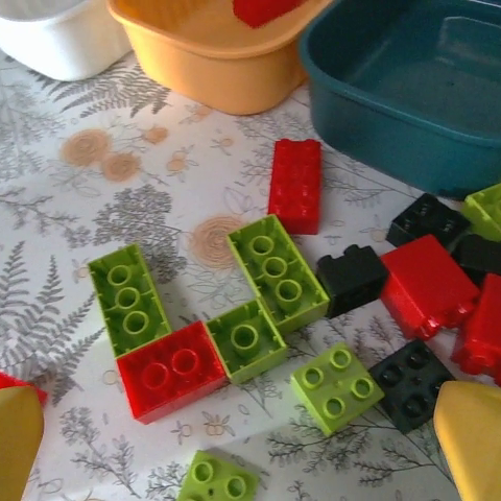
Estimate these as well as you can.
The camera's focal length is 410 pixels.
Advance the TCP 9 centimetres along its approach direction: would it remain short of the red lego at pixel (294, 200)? yes
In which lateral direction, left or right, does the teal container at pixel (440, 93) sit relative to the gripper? right
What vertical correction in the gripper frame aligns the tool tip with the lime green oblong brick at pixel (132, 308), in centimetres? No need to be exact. down: 5 centimetres
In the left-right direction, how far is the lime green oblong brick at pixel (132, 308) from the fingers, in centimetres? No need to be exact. left: 6 centimetres
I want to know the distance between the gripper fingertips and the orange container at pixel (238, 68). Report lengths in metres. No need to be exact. 0.24 metres
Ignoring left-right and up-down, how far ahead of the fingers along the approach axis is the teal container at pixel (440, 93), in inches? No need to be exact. 10 inches
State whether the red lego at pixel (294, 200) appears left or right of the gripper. right
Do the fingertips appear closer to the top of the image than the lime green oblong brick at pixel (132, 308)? no
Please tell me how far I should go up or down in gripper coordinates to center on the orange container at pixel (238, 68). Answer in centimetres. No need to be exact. up: 7 centimetres
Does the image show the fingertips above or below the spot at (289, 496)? above
